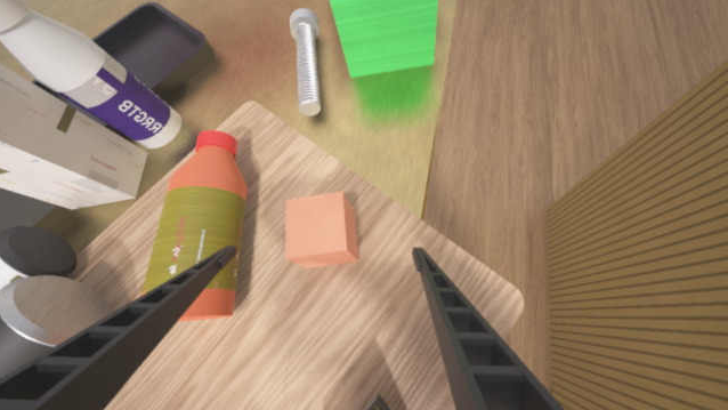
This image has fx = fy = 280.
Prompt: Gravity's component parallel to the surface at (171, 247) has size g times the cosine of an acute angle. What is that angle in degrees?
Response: 86 degrees

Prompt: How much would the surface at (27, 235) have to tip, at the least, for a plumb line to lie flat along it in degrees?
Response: 0 degrees

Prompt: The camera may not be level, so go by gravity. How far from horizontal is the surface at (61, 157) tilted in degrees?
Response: 90 degrees

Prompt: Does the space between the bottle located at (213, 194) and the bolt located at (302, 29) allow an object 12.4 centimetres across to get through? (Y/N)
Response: N

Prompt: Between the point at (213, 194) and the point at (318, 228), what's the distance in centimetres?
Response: 7.9 centimetres

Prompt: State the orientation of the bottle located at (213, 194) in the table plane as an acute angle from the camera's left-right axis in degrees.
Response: 85 degrees

